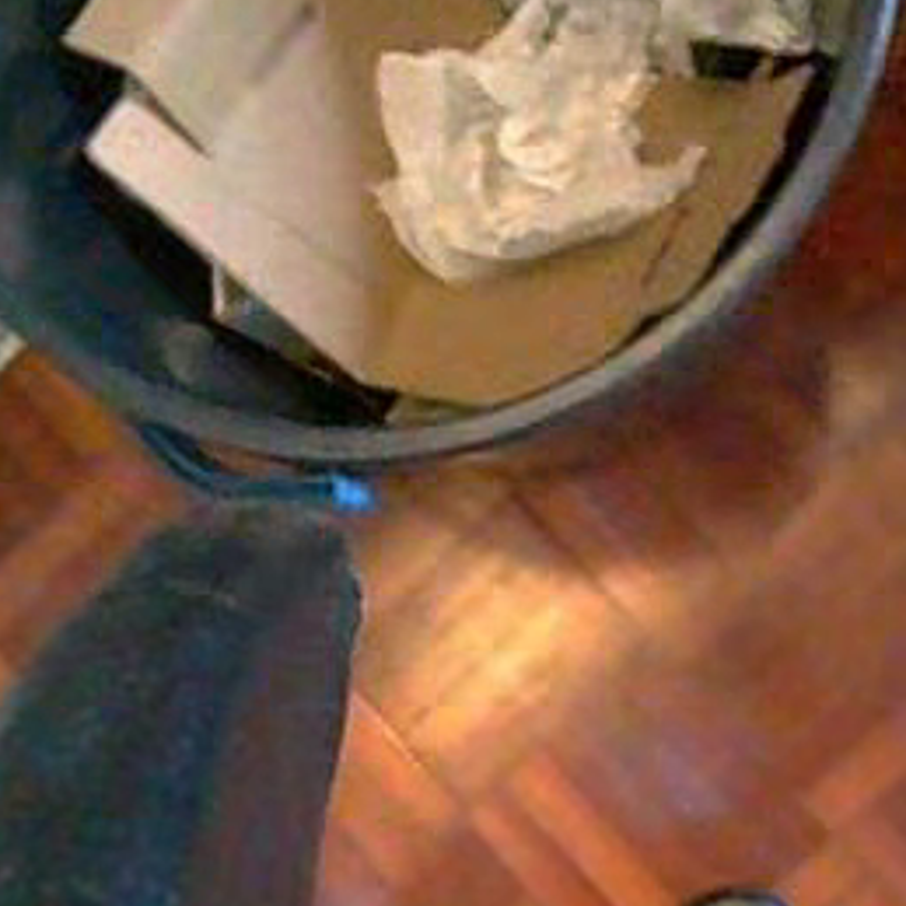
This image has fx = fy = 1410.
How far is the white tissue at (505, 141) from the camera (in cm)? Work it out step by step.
True span ≈ 10.5 cm
Opposite edges: (378, 189), (644, 90)
Span in the image = √((644 − 378)² + (189 − 90)²) = 284 px
Depth = focal length × true span / span in the image = 1410 × 10.5 / 284 = 52.1 cm
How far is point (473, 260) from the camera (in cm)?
52.4
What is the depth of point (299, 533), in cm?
9.3
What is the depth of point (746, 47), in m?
0.509
